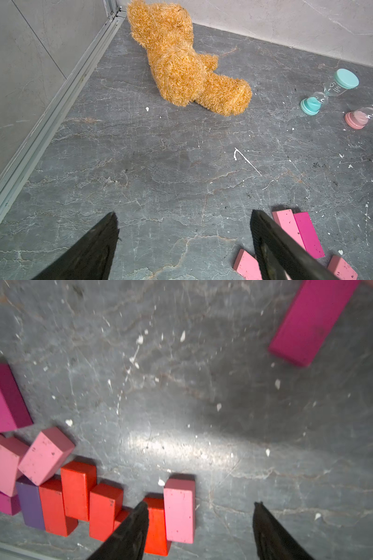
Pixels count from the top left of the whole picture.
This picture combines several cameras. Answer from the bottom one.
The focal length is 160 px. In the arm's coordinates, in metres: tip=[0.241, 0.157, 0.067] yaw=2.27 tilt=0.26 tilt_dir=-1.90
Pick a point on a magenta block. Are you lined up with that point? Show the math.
Magenta block: at (311, 321)
Where the gripper would land: (211, 461)
Gap right in the picture: about 0.064 m
Gap up in the picture: about 0.107 m
Picture right, in the arm's axes = (cos(yaw), sin(yaw)) = (cos(2.27), sin(2.27)) = (-0.644, 0.765)
Picture up, in the arm's axes = (-sin(yaw), cos(yaw)) = (-0.765, -0.644)
Move = gap right * picture right + gap up * picture up = 0.064 * (-0.644, 0.765) + 0.107 * (-0.765, -0.644) = (-0.123, -0.020) m
New position = tip + move = (0.241, 0.157) + (-0.123, -0.020) = (0.118, 0.137) m
Length of the move = sqrt((-0.123)^2 + (-0.020)^2) = 0.125 m
Lined up (within 0.02 m)? 0.125 >= 0.02, so no
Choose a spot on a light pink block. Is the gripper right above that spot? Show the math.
Light pink block: at (179, 510)
Where the gripper would land: (211, 461)
Gap right in the picture: about -0.030 m
Gap up in the picture: about -0.045 m
Picture right, in the arm's axes = (cos(yaw), sin(yaw)) = (cos(2.27), sin(2.27)) = (-0.644, 0.765)
Picture up, in the arm's axes = (-sin(yaw), cos(yaw)) = (-0.765, -0.644)
Move = gap right * picture right + gap up * picture up = -0.030 * (-0.644, 0.765) + (-0.045) * (-0.765, -0.644) = (0.054, 0.006) m
New position = tip + move = (0.241, 0.157) + (0.054, 0.006) = (0.295, 0.163) m
Length of the move = sqrt(0.054^2 + 0.006^2) = 0.054 m
Lined up (within 0.02 m)? 0.054 >= 0.02, so no
